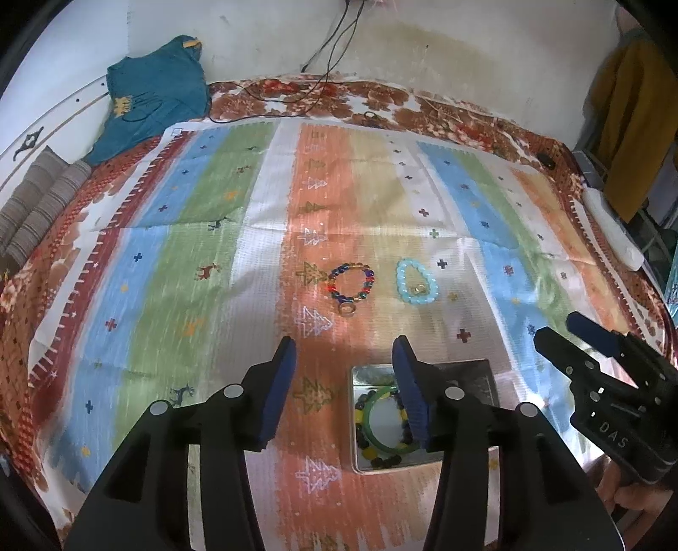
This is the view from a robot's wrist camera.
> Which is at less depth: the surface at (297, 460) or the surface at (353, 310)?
the surface at (297, 460)
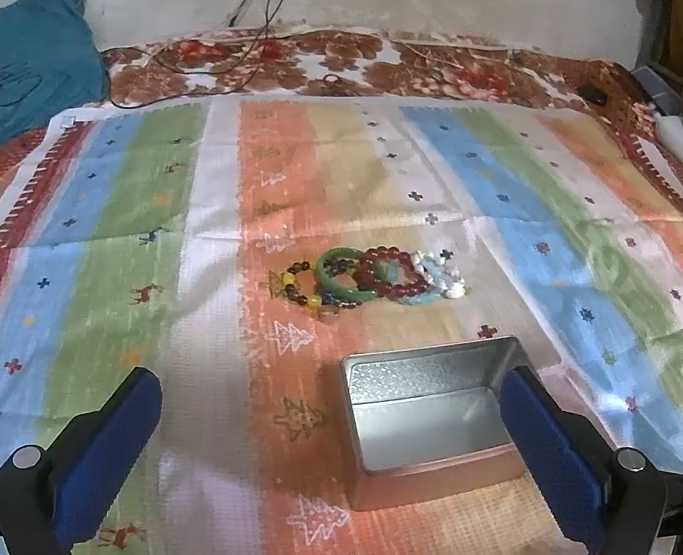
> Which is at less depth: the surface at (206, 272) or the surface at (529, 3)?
the surface at (206, 272)
